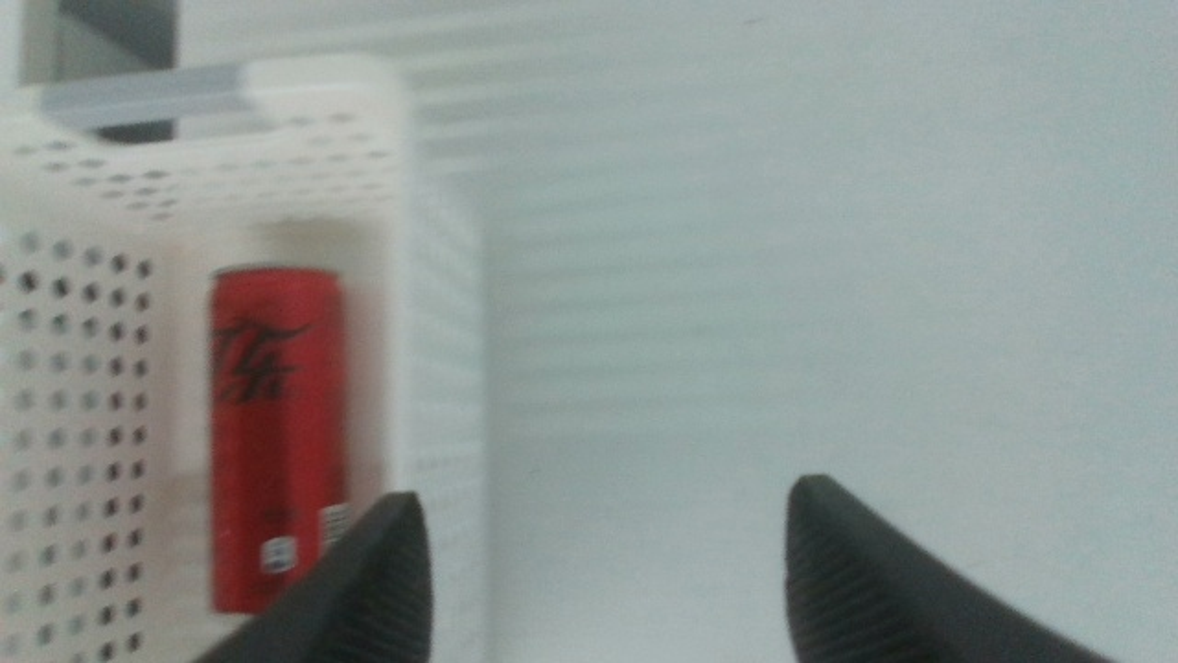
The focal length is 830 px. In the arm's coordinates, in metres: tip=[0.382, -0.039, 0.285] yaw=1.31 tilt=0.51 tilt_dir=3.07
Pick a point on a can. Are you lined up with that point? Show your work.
Can: at (277, 433)
Going straight down, the gripper lands at: (664, 477)
Offset right in the picture ≈ -0.155 m
Offset up in the picture ≈ 0.024 m
Picture right, in the arm's axes = (cos(yaw), sin(yaw)) = (cos(1.31), sin(1.31)) = (0.258, 0.966)
Picture up, in the arm's axes = (-sin(yaw), cos(yaw)) = (-0.966, 0.258)
Move = offset right × picture right + offset up × picture up = -0.155 × (0.258, 0.966) + 0.024 × (-0.966, 0.258) = (-0.063, -0.144) m
New position = tip + move = (0.382, -0.039) + (-0.063, -0.144) = (0.319, -0.183) m
Distance to move = √((-0.063)² + (-0.144)²) = 0.157 m
Lined up (within 0.02 m)? 0.157 ≥ 0.02, so no
